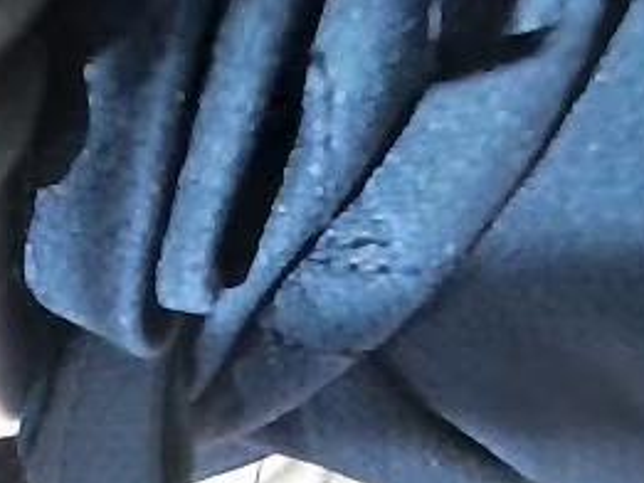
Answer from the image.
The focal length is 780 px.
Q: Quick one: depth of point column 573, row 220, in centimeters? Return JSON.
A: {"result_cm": 9.2}
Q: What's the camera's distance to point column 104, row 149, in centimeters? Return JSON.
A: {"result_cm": 6.9}
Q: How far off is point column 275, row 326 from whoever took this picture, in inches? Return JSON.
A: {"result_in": 3.4}
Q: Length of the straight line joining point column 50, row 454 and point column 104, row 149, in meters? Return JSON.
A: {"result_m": 0.035}
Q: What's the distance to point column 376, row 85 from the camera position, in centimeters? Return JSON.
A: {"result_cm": 7.3}
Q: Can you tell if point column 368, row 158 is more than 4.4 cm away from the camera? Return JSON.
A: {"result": true}
